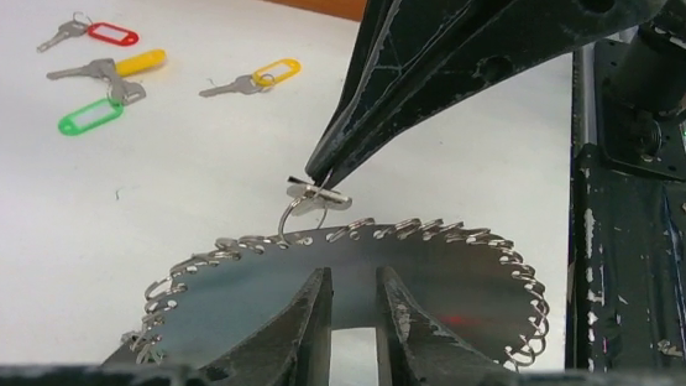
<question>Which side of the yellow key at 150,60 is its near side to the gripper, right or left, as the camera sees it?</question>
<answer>Right.</answer>
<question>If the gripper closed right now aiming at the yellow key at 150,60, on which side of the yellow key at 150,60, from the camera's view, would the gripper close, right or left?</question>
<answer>Right.</answer>
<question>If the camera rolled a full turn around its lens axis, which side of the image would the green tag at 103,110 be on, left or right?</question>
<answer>Left.</answer>
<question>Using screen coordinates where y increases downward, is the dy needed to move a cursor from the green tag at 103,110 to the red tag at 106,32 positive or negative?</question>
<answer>Negative.</answer>
